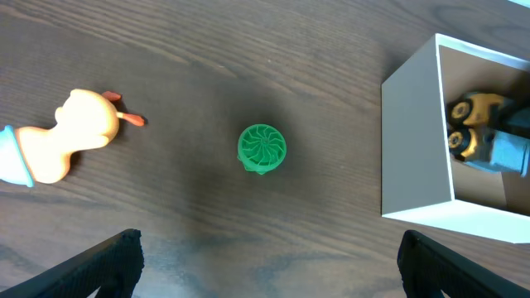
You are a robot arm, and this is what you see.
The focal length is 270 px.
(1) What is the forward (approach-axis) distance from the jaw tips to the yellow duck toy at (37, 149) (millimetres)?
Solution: 131 millimetres.
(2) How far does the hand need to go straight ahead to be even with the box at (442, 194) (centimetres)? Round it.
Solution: 12 centimetres.
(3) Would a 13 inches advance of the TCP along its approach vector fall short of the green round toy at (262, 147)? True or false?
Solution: False.
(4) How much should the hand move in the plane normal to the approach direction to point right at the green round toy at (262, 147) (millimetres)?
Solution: Left: 5 millimetres, down: 50 millimetres.
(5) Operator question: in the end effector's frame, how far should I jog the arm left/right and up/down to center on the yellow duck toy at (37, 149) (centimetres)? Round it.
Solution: Left: 19 centimetres, down: 3 centimetres.
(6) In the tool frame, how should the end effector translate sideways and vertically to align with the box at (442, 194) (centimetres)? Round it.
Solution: Right: 16 centimetres, down: 7 centimetres.
